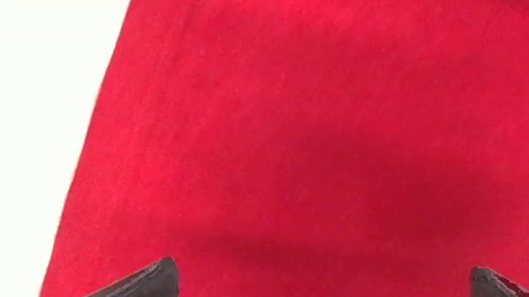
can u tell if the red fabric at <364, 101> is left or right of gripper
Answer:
right
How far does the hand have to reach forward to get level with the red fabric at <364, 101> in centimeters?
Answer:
10.5 cm
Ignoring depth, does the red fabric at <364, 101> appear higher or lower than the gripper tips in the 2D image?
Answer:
higher
